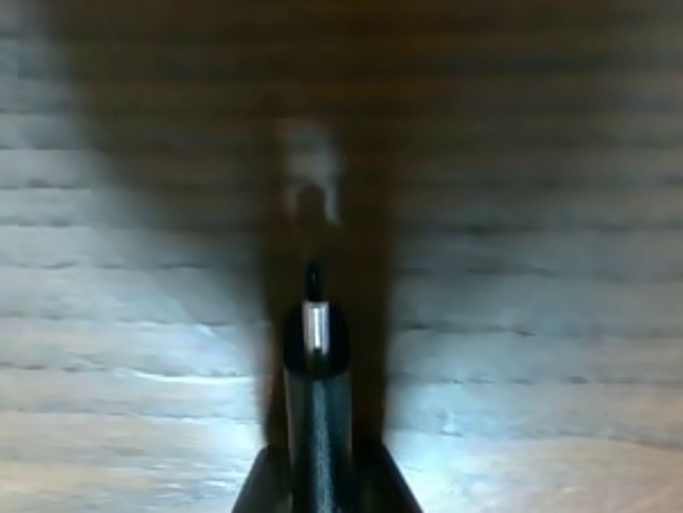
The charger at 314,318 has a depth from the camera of 0.08 metres.
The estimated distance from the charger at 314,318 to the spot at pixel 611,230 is 0.03 metres.
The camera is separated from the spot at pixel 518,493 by 0.10 metres.
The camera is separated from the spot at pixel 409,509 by 0.07 metres.
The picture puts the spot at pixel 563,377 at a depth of 0.09 metres.
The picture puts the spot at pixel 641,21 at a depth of 0.06 metres.
